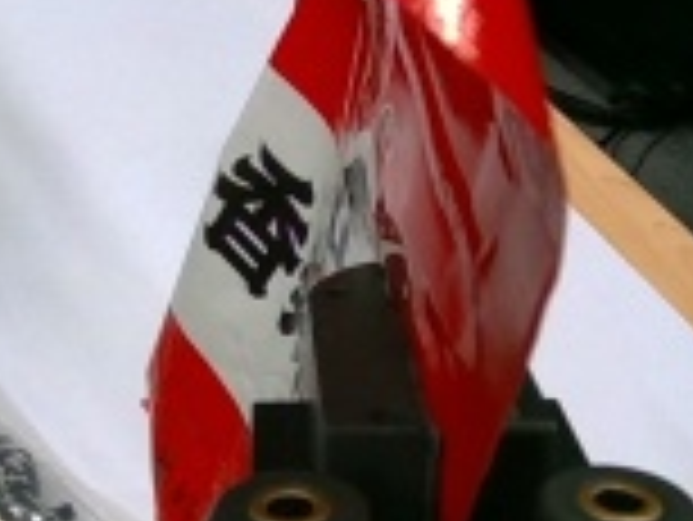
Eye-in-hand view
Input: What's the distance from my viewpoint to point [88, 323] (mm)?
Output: Close to 407 mm.
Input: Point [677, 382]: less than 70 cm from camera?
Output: yep
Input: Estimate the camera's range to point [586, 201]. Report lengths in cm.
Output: Approximately 55.5 cm.
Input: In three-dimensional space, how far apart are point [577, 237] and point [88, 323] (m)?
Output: It's about 0.250 m.
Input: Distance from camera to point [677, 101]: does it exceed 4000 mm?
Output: nope
